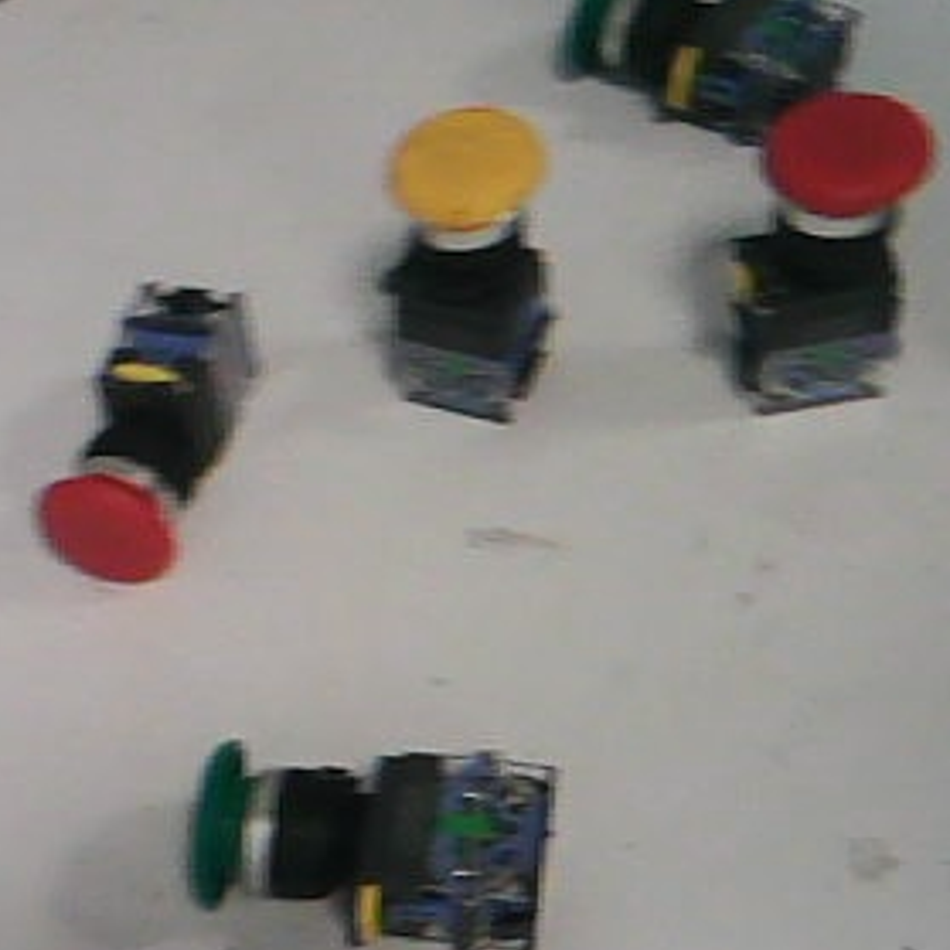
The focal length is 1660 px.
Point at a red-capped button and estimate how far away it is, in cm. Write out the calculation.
Position in the image: (842, 151)
Endpoints: (764, 154), (931, 154)
Apparent size = 931 - 764 = 167 px
Actual size ≈ 3.6 cm
Depth = focal length × actual size / apparent size = 1660 × 3.6 / 167 = 35.8 cm
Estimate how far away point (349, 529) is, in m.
0.435
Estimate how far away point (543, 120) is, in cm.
50.3
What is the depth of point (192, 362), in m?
0.425
